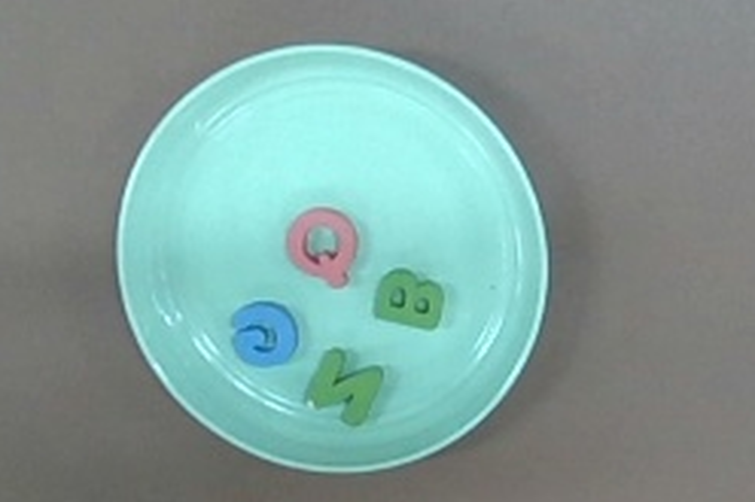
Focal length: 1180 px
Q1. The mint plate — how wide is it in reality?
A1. 199 mm.

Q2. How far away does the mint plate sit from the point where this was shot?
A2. 569 mm.

